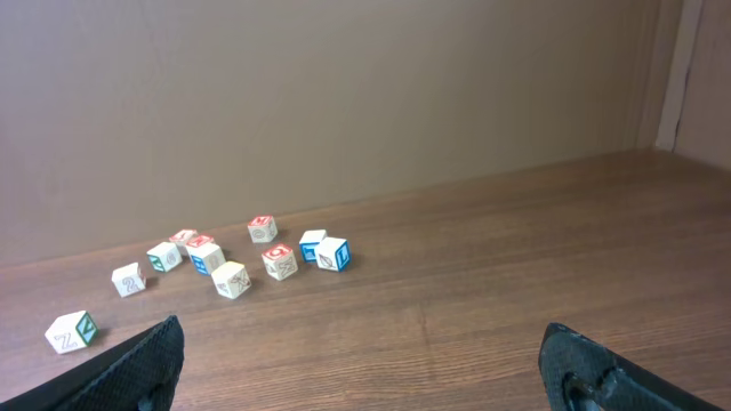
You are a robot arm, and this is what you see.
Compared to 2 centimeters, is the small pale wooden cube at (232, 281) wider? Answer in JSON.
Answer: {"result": true}
